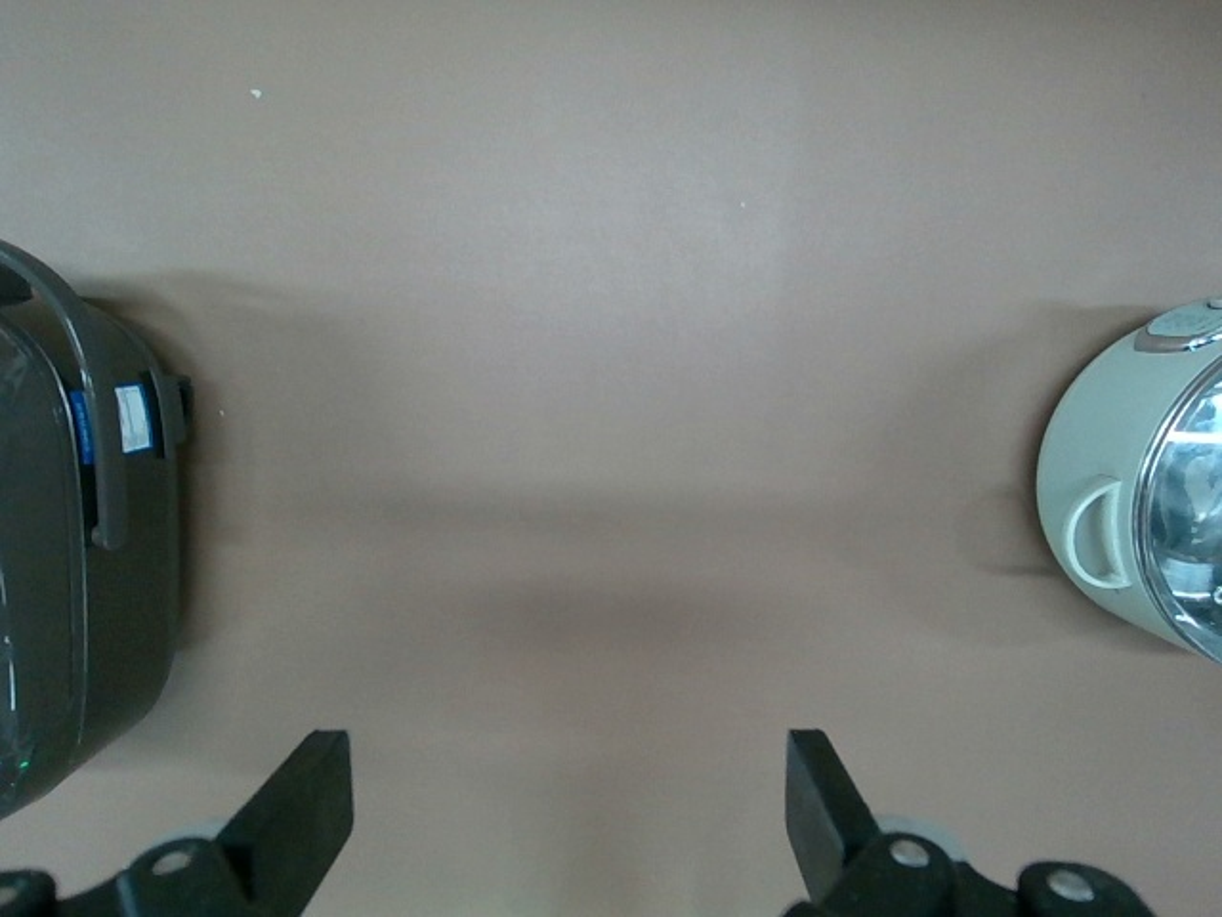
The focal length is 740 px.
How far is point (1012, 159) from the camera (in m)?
0.545
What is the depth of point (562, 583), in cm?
60.4
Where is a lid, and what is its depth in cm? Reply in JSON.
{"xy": [41, 491], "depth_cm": 42.8}
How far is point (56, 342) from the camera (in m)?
0.449
